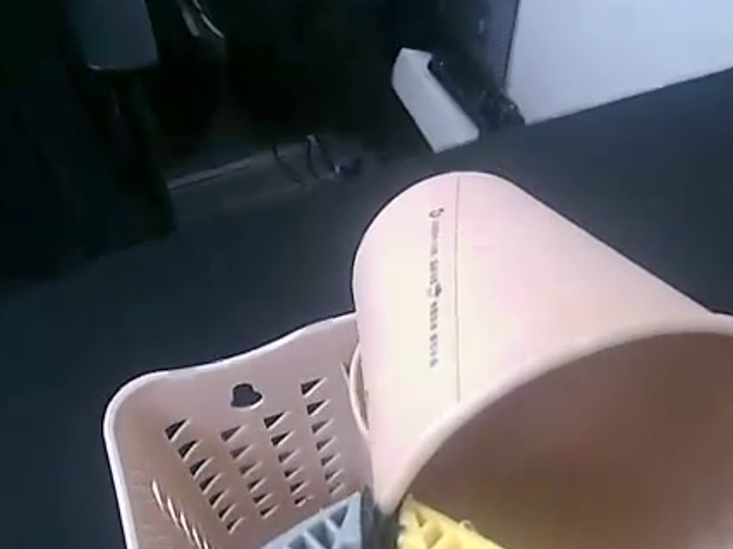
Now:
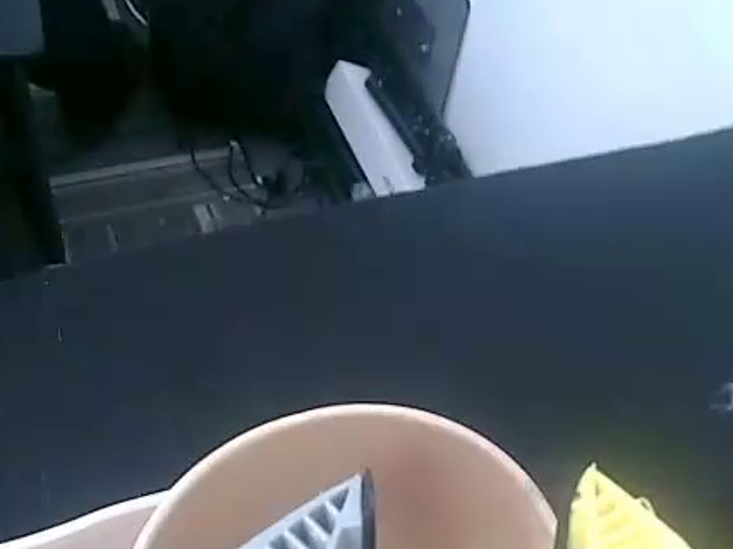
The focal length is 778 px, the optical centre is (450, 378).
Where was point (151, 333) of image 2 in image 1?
[282, 271]
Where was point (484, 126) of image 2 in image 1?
[544, 91]
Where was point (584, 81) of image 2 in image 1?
[635, 35]
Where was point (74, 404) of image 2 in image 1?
[230, 328]
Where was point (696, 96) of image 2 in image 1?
out of view
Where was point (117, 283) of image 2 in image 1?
[250, 235]
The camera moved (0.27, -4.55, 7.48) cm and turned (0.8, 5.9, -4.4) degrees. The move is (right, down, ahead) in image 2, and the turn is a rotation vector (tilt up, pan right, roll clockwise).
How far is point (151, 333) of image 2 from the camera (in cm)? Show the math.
Match in image 1: (282, 271)
Lens distortion: small
Corrected for the turn = (282, 271) rotated by (-0.8, -5.9, 4.4) degrees = (205, 263)
Disparity in y = 263 - 333 = -70 px
Pixels from centre = 263 - 378 = -115 px
Depth = (focal length * move down - pixels from centre * move ahead) / disparity = (778 * (-4.55) - (-115) * 7.48) / (-70) = (-3539.9 - (-860.2)) / (-70) = -2679.7 / (-70) = 38.3 cm
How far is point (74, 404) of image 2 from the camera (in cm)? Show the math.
Match in image 1: (230, 328)
Lens distortion: small
Corrected for the turn = (230, 328) rotated by (-0.8, -5.9, 4.4) degrees = (145, 317)
Disparity in y = 317 - 404 = -87 px
Pixels from centre = 317 - 378 = -61 px
Depth = (focal length * move down - pixels from centre * move ahead) / disparity = (778 * (-4.55) - (-61) * 7.48) / (-87) = (-3539.9 - (-456.28)) / (-87) = -3083.62 / (-87) = 35.4 cm
